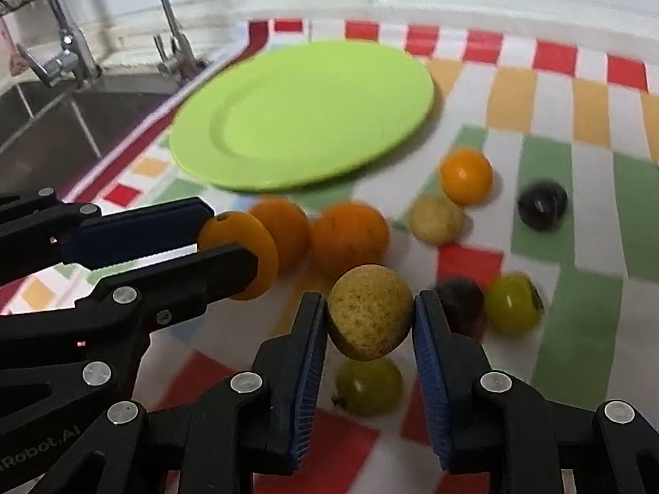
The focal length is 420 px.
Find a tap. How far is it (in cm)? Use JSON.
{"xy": [180, 61], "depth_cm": 45.0}
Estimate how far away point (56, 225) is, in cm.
11.3
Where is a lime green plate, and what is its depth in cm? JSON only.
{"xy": [308, 113], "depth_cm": 33.6}
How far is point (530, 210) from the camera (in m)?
0.217
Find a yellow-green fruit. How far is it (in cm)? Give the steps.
Position in the image: (369, 299)
Opposite edges: (370, 264), (370, 359)
Size in pixels = 359 - 264 = 95 px
True size ≈ 2.7 cm
Distance = focal length × true size / size in pixels = 420 × 2.7 / 95 = 11.9 cm
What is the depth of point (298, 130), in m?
0.319
